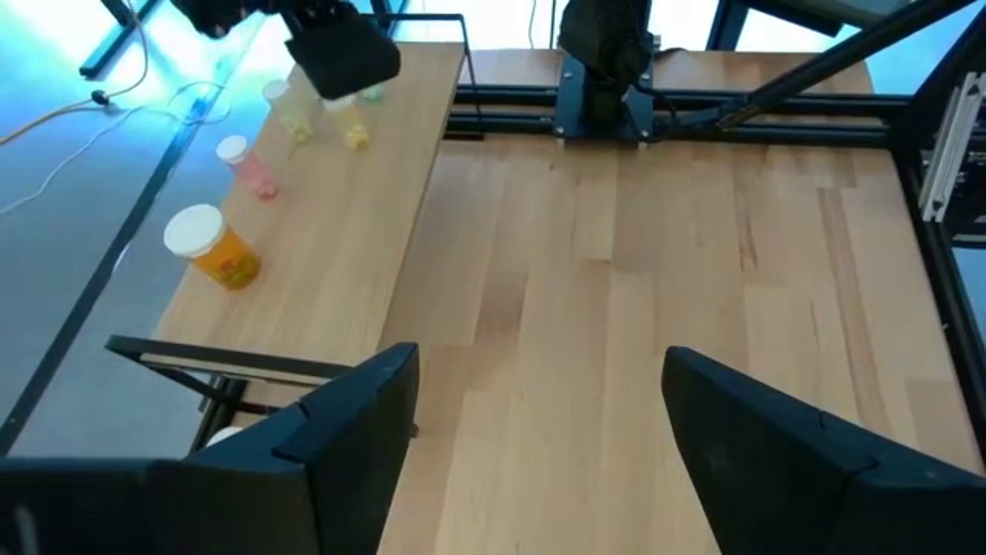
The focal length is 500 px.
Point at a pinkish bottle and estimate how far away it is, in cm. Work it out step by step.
Position in the image: (234, 153)
Edge pixels: (224, 139), (275, 194)
Size in the image = √((275 - 224)² + (194 - 139)²) = 75 px
Real size ≈ 6.5 cm
Depth = focal length · real size / size in the image = 500 · 6.5 / 75 = 43.3 cm
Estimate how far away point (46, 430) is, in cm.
141.5
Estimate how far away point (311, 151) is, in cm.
50.9
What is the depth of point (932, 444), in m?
0.448
